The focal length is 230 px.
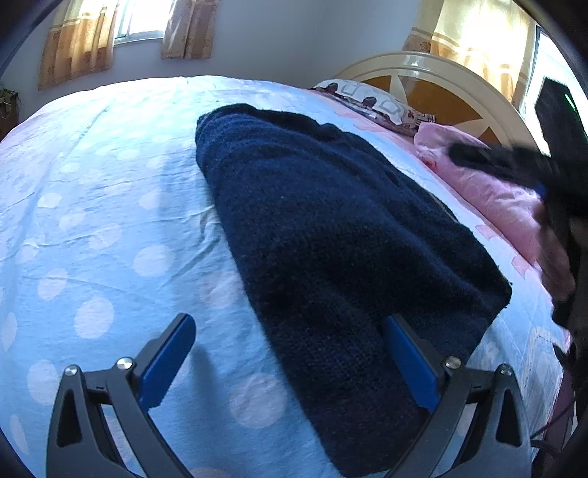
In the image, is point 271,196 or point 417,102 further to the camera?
point 417,102

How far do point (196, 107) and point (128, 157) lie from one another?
9.35 inches

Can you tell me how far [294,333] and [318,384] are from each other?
28 millimetres

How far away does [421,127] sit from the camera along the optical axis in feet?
1.712

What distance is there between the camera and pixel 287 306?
0.105 metres

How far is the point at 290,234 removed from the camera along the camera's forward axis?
10.9cm

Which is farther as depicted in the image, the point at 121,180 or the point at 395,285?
the point at 121,180

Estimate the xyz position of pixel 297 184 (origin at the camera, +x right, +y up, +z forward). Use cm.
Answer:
(0.4, 3.8, 13.0)

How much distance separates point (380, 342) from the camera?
100mm

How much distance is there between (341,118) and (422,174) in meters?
0.329

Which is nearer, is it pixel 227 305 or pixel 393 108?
pixel 227 305

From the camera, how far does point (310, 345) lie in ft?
0.320

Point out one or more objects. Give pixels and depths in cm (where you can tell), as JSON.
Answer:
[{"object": "cream headboard", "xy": [422, 70]}, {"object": "dark navy knitted garment", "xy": [330, 235], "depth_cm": 11.1}, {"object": "patterned pillow", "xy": [371, 99], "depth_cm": 81.2}, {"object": "blue polka-dot bedsheet", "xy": [92, 220]}, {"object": "pink blanket", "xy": [495, 198]}]

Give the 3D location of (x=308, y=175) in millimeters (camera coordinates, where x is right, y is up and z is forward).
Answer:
(12, 46, 137)

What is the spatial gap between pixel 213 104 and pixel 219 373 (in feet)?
1.612

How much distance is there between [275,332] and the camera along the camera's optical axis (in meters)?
0.104

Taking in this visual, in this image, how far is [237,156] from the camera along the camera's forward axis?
0.149 metres

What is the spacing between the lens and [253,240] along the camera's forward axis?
0.116 m
